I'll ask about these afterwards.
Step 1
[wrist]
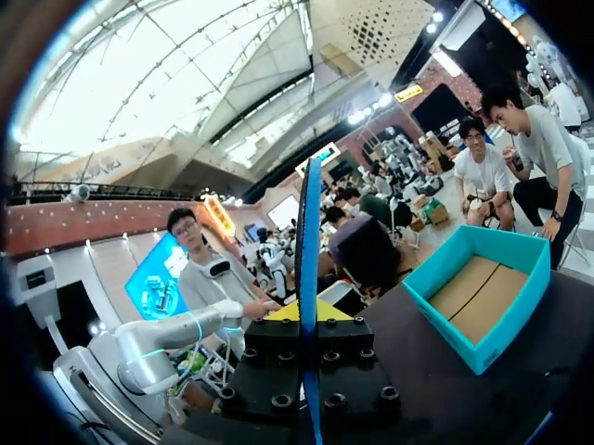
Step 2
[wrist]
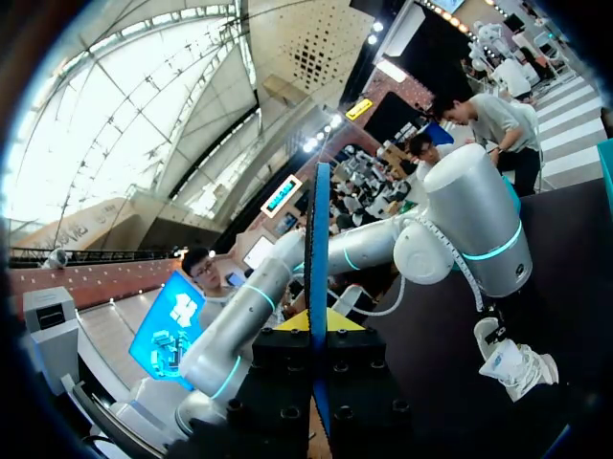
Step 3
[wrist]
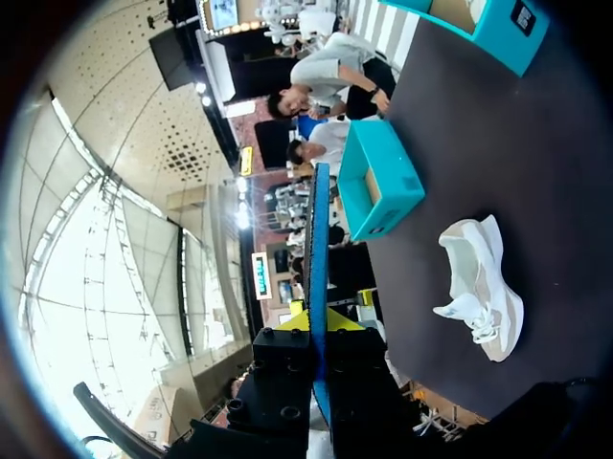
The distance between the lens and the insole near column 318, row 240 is 0.09 m.
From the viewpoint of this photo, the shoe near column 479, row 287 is 0.23 m away.
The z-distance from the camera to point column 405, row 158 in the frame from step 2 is 4.84 m.
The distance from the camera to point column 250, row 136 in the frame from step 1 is 5.84 m.
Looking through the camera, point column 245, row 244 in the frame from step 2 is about 7.37 m away.
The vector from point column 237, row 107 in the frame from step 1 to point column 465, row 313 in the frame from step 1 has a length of 6.18 m.
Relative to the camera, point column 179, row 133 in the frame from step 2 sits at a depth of 3.63 m.
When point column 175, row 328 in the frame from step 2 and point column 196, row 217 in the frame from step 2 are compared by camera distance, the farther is point column 196, row 217 in the frame from step 2.
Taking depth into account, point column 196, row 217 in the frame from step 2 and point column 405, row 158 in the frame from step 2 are 6.77 m apart.
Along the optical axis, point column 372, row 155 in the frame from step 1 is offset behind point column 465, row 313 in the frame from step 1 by 5.73 m.
